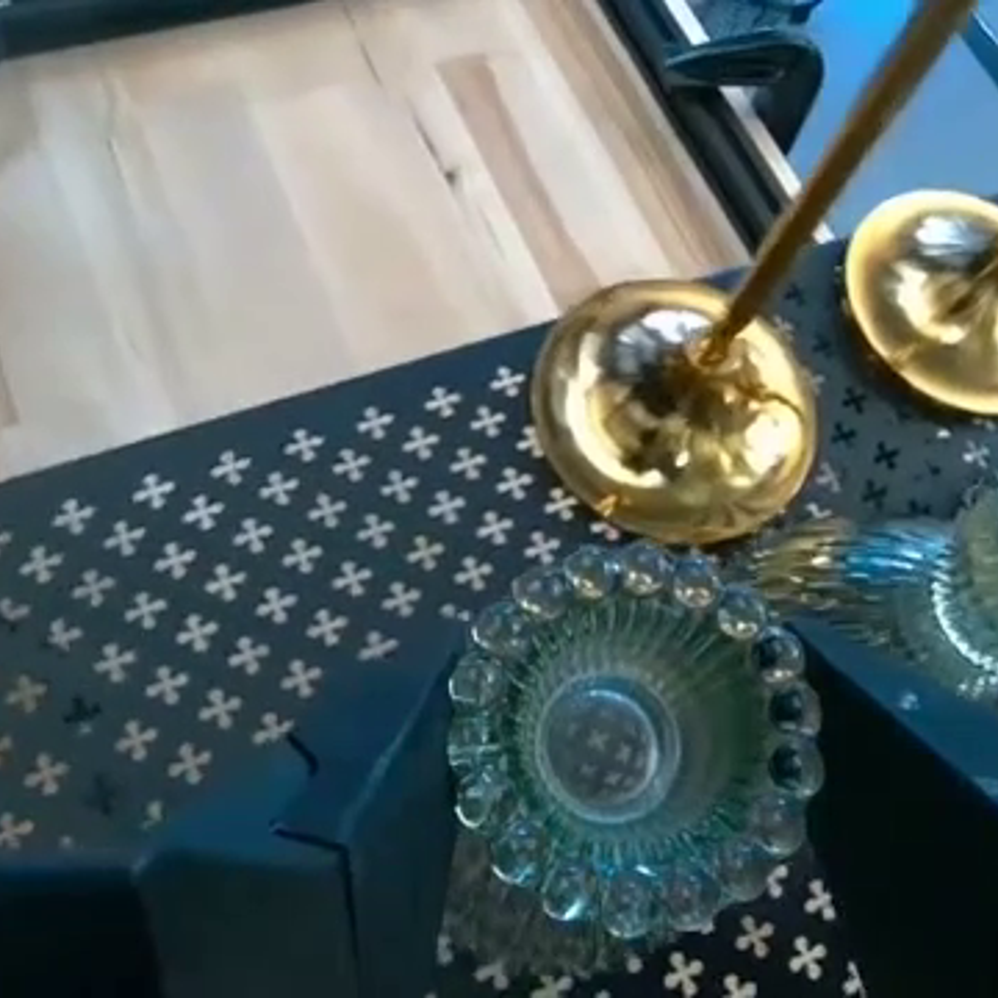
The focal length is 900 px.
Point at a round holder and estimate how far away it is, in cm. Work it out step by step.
Pixel: (680, 439)
Endpoints: (549, 333), (797, 490)
Apparent size = sqrt((797 - 549)**2 + (490 - 333)**2) = 294 px
Real size ~ 6.6 cm
Distance from the camera = focal length * real size / apparent size = 900 * 6.6 / 294 = 20.2 cm
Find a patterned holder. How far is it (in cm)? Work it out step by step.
Pixel: (636, 763)
Endpoints: (617, 553), (651, 934)
Apparent size = sqrt((651 - 617)**2 + (934 - 553)**2) = 383 px
Real size ~ 3.6 cm
Distance from the camera = focal length * real size / apparent size = 900 * 3.6 / 383 = 8.5 cm
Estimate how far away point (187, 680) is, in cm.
17.3
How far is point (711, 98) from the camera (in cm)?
41.9
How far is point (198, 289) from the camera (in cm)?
35.7
